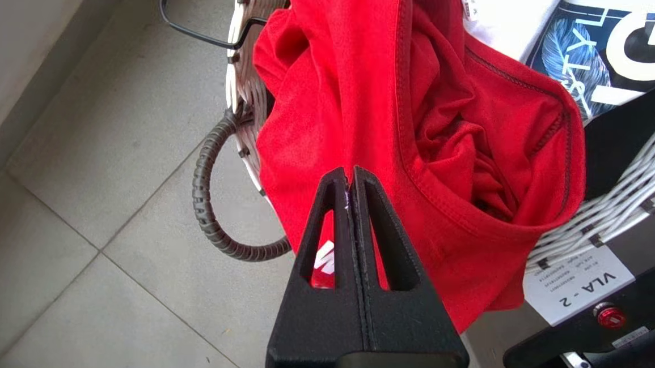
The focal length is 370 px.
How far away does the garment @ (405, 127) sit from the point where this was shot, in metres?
Roughly 0.193 metres from the viewpoint.
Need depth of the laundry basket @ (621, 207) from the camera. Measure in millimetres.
295 millimetres.
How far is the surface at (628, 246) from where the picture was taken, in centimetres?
It's about 38.9 centimetres away.
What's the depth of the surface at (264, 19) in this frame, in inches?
Roughly 10.8 inches.
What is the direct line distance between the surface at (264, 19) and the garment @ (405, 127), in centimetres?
Approximately 15.1 centimetres.
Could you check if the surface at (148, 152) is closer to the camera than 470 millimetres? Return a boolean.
False
